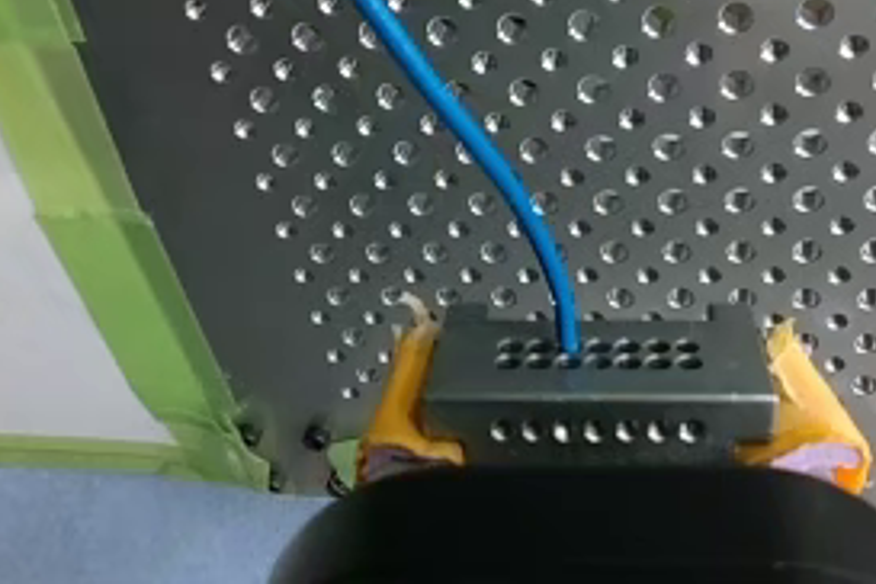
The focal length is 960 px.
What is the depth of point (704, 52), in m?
0.264
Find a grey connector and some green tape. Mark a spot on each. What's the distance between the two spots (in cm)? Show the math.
Grey connector: at (601, 370), depth ≈ 11.5 cm
Green tape: at (88, 184), depth ≈ 32.4 cm
Gap across the image ≈ 16.9 cm
Depth gap = 32.4 - 11.5 = 20.9 cm
Straight-line distance = √(gap across the image² + depth gap²) = √(16.9² + 20.9²) = 26.9 cm
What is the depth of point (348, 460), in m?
0.395
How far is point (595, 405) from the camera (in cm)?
11.0
